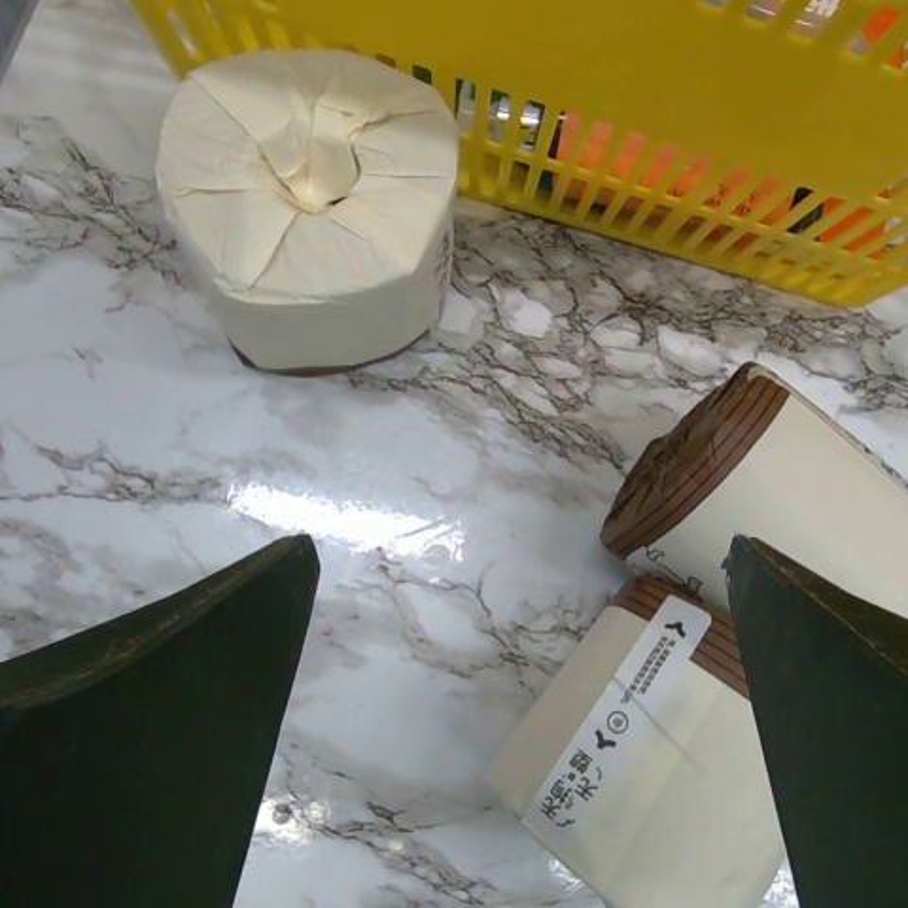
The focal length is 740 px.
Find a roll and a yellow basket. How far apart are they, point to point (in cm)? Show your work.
Roll: pixel (307, 161), depth ≈ 28.8 cm
Yellow basket: pixel (823, 150), depth ≈ 29.0 cm
Offset across the image ≈ 20.3 cm
Depth offset = 29.0 − 28.8 = 0.2 cm
Total distance = √(offset across the image² + depth offset²) = √(20.3² + 0.2²) = 20.3 cm
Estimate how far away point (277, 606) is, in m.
0.13
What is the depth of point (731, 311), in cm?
42.6
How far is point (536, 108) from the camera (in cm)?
31.3
